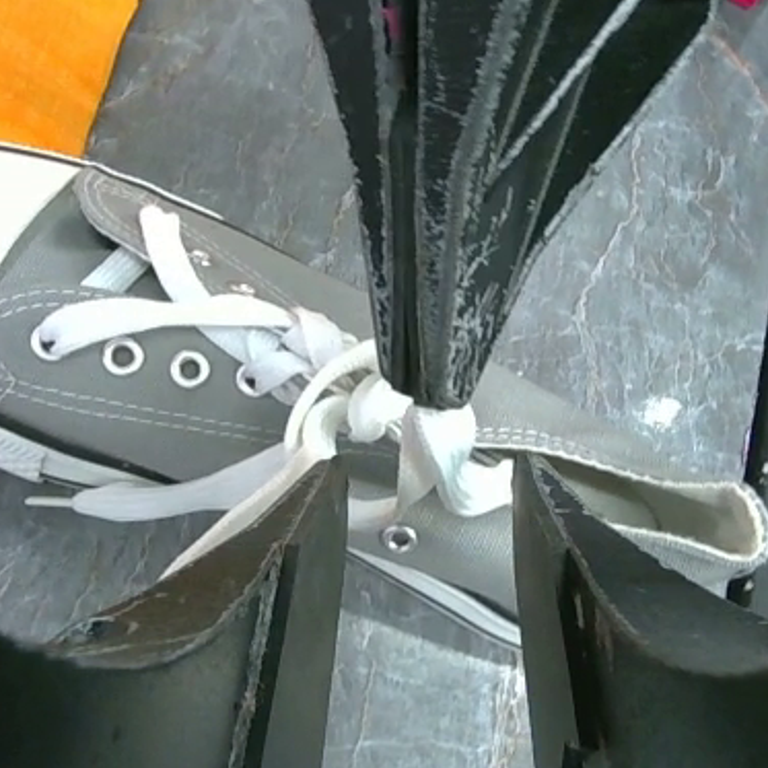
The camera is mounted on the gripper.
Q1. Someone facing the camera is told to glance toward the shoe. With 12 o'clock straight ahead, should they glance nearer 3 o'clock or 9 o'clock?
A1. 3 o'clock

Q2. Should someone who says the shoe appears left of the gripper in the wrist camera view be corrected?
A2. no

